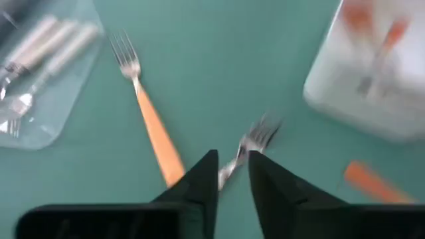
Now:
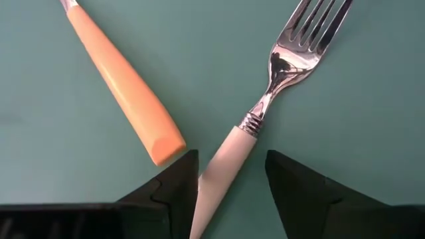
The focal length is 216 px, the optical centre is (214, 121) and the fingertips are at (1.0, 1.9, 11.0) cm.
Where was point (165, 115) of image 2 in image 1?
[179, 160]
